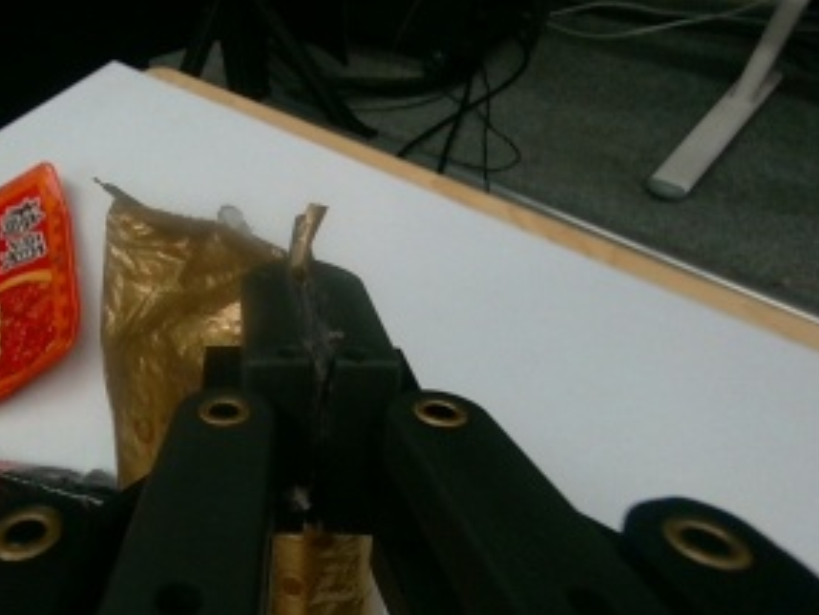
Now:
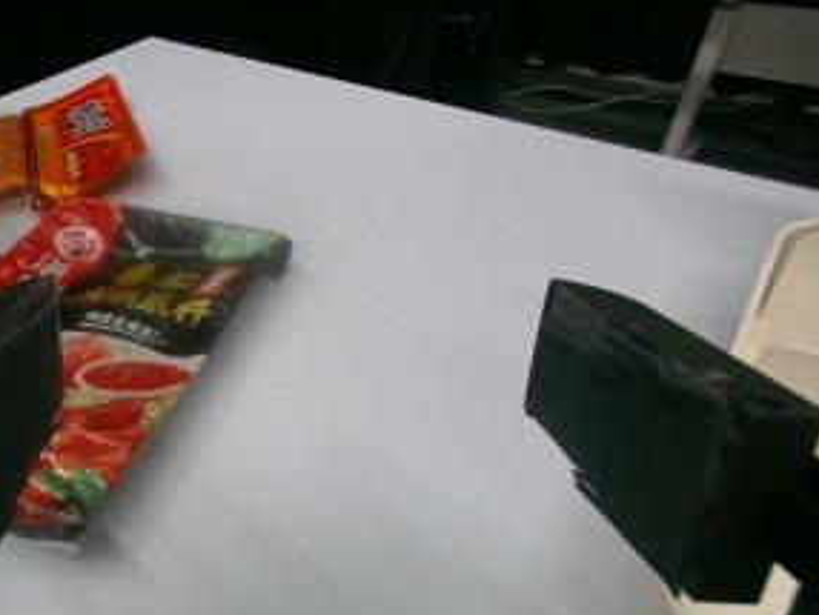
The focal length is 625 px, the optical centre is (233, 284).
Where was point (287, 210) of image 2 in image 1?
hidden
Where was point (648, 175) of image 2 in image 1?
[756, 383]
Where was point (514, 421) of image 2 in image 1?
out of view
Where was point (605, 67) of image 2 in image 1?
out of view
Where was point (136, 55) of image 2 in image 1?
[90, 98]
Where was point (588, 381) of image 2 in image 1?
on the gripper
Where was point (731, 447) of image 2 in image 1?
on the gripper
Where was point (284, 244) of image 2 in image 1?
hidden
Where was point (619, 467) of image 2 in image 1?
on the gripper
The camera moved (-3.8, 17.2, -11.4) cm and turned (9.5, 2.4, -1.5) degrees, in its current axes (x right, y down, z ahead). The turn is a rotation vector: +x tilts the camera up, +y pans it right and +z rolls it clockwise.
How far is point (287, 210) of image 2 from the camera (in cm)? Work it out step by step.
Same point in image 1: hidden, so can't triangulate
Estimated depth ≈ 41.0 cm
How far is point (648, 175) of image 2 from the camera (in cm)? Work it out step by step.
Same point in image 1: (756, 383)
Lens distortion: small
Without the rotation = (756, 383) rotated by (-9.5, -2.4, 1.5) degrees = (730, 501)
Shift in y = 501 - 175 = 326 px
Pixels from centre = 501 - 284 = 217 px
Depth = (focal length * move down - pixels from centre * move ahead) / shift = (625 * 17.2 - 217 * (-11.4)) / 326 = (10750 - (-2473.8)) / 326 = 13223.8 / 326 = 40.6 cm
